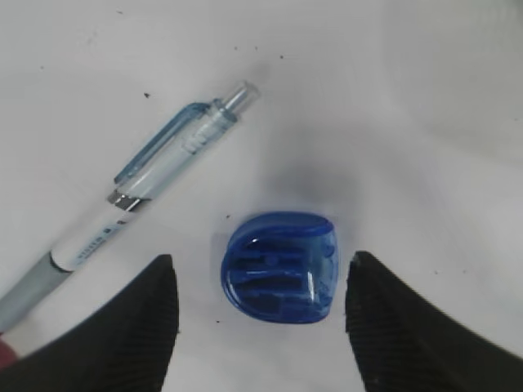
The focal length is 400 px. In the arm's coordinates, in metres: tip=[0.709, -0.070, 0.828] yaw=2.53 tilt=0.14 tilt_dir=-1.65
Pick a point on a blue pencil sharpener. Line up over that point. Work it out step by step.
Blue pencil sharpener: at (279, 268)
Where the gripper would land: (261, 241)
Gap right in the picture ~ 0.006 m
Gap up in the picture ~ -0.009 m
Picture right, in the arm's axes = (cos(yaw), sin(yaw)) = (cos(2.53), sin(2.53)) = (-0.819, 0.574)
Picture up, in the arm's axes = (-sin(yaw), cos(yaw)) = (-0.574, -0.819)
Move = gap right * picture right + gap up * picture up = 0.006 * (-0.819, 0.574) + (-0.009) * (-0.574, -0.819) = (0.000, 0.011) m
New position = tip + move = (0.709, -0.070) + (0.000, 0.011) = (0.709, -0.059) m
Length of the move = sqrt(0.000**2 + 0.011**2) = 0.011 m
Already lined up (within 0.02 m)? 0.011 < 0.02, so yes
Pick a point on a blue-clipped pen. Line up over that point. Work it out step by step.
Blue-clipped pen: at (140, 188)
Where the gripper would land: (261, 241)
Gap right in the picture ~ -0.044 m
Gap up in the picture ~ 0.016 m
Picture right, in the arm's axes = (cos(yaw), sin(yaw)) = (cos(2.53), sin(2.53)) = (-0.819, 0.574)
Picture up, in the arm's axes = (-sin(yaw), cos(yaw)) = (-0.574, -0.819)
Move = gap right * picture right + gap up * picture up = -0.044 * (-0.819, 0.574) + 0.016 * (-0.574, -0.819) = (0.027, -0.038) m
New position = tip + move = (0.709, -0.070) + (0.027, -0.038) = (0.736, -0.108) m
Length of the move = sqrt(0.027**2 + (-0.038)**2) = 0.047 m
Already lined up (within 0.02 m)? 0.047 >= 0.02, so no
